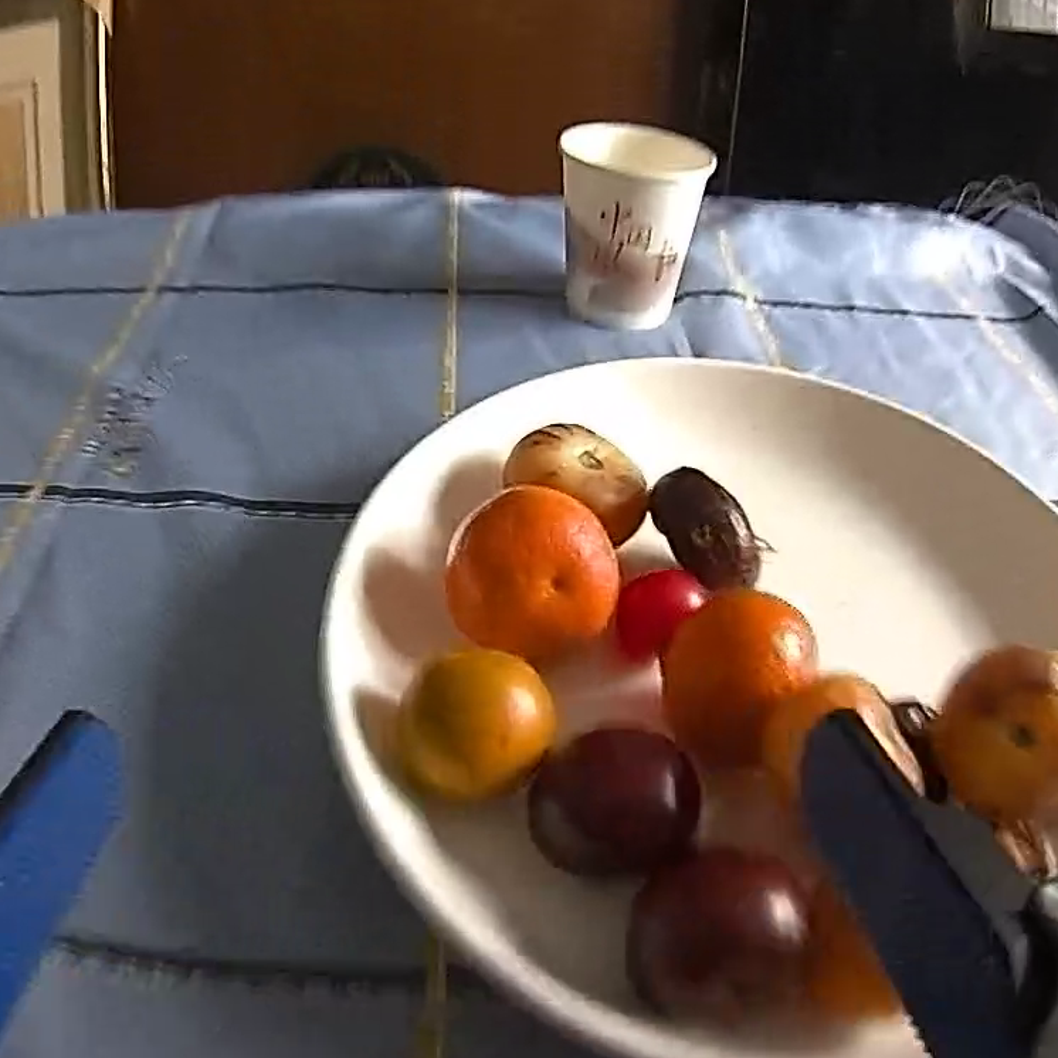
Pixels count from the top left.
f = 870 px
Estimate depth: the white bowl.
285 millimetres
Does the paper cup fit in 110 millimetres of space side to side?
Yes
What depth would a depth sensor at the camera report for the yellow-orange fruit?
192 millimetres
